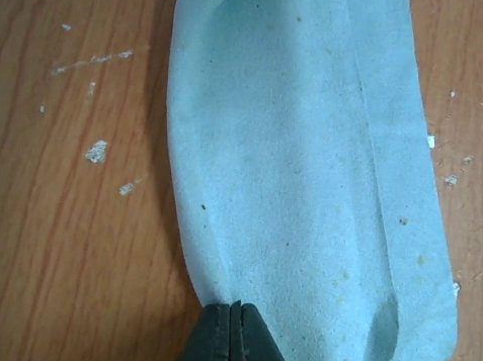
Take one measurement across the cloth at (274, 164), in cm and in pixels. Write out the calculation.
Physical size ≈ 7.2 cm
Edge pixels: (174, 180), (427, 140)
Size in the image = √((427 - 174)² + (180 - 140)²) = 256 px
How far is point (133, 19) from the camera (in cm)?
10.9
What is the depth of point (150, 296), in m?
0.098
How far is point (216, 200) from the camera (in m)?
0.100
